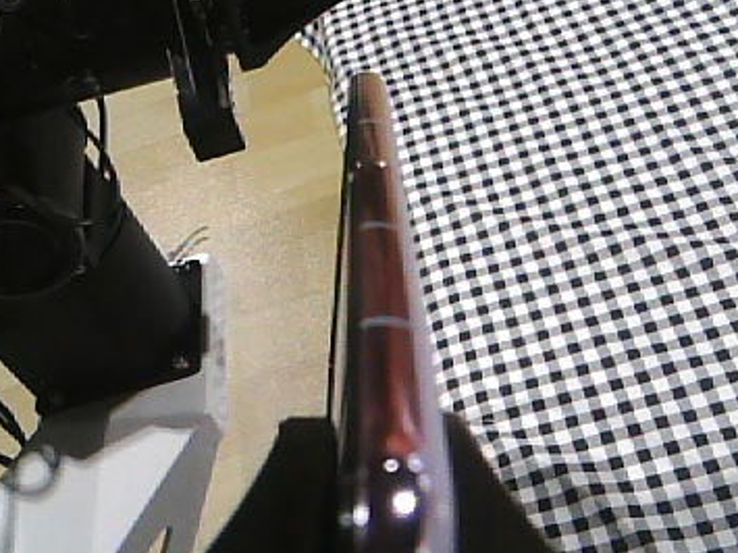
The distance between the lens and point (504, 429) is 78.7 centimeters.
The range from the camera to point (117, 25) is 40.4 centimeters.
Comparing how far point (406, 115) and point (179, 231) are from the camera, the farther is point (179, 231).
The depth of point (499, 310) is 85.5 centimeters.
